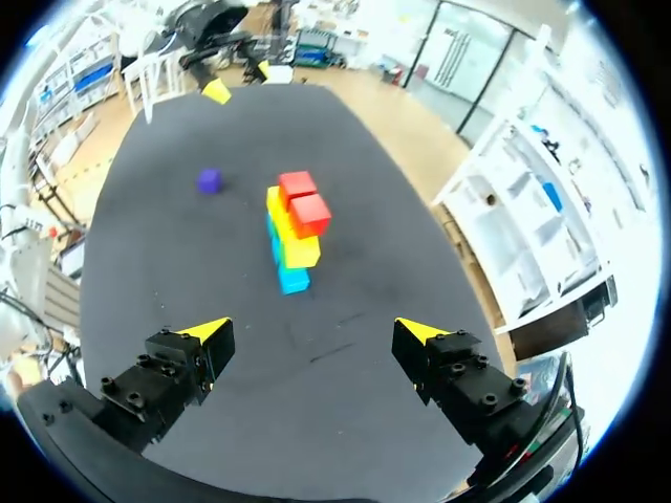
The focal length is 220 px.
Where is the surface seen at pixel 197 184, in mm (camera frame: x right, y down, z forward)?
(-220, -106, 340)

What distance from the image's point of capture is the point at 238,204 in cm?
33.7

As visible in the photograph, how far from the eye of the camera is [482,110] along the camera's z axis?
6.612 ft

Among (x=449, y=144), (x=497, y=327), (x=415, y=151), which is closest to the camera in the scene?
(x=497, y=327)

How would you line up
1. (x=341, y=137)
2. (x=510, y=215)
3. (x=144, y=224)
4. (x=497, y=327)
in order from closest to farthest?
(x=144, y=224), (x=341, y=137), (x=497, y=327), (x=510, y=215)

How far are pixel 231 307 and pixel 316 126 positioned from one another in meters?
0.462

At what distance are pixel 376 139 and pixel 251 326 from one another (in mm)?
523

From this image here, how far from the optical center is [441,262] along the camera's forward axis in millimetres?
365

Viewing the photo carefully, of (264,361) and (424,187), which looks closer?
(264,361)

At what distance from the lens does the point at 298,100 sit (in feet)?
1.874

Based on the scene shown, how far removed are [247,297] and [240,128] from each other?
0.395 metres

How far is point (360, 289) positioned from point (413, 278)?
0.099 metres

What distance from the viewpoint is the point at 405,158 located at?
183.0 cm

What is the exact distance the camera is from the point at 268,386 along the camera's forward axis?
0.712 feet

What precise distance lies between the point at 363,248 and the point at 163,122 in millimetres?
613

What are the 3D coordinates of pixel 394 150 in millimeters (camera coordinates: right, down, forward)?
(683, -878, 1860)

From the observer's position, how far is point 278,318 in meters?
0.264

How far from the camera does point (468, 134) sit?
240.9 centimetres

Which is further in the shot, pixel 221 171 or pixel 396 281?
pixel 221 171

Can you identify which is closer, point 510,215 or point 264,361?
point 264,361

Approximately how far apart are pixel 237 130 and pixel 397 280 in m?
0.462

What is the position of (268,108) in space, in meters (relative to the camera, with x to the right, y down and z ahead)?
(-0.144, -0.373, 0.515)

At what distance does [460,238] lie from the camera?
4.644 ft
